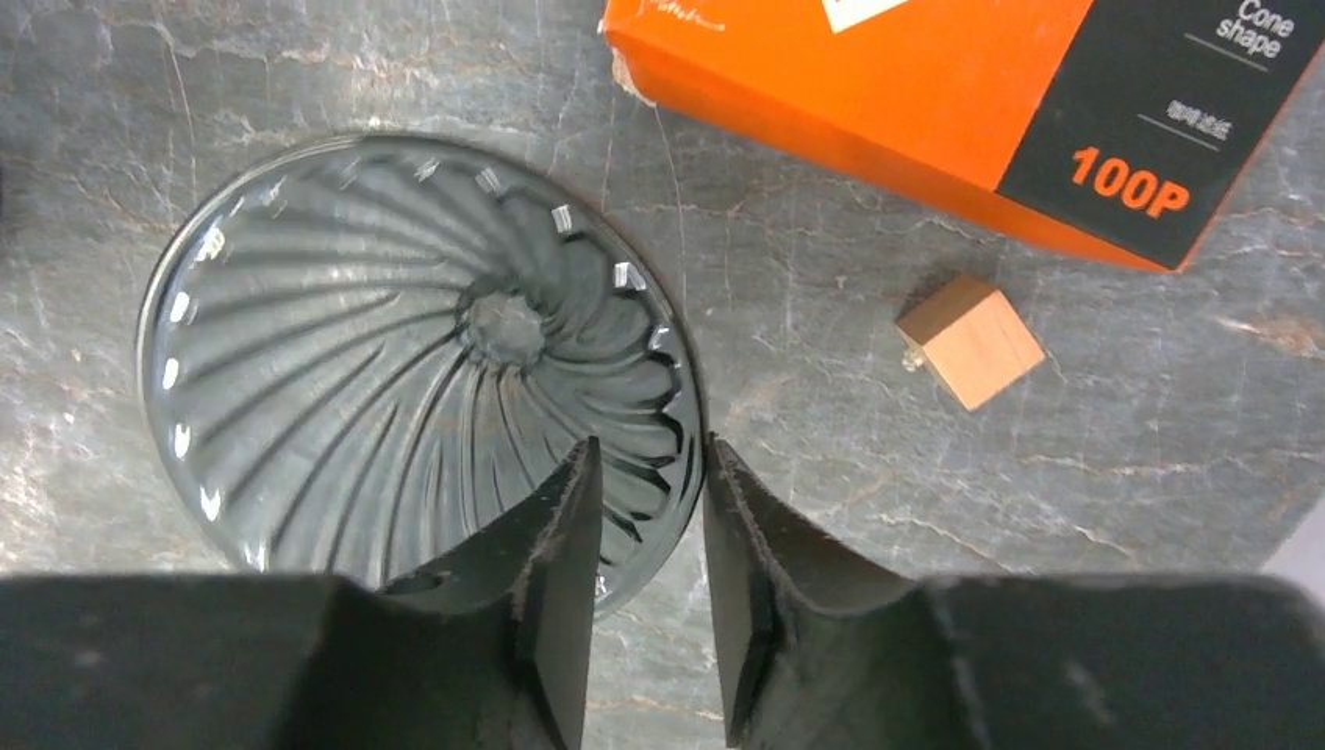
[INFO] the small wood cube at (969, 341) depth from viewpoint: 18.2 cm
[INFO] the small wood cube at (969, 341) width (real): 2.7 cm
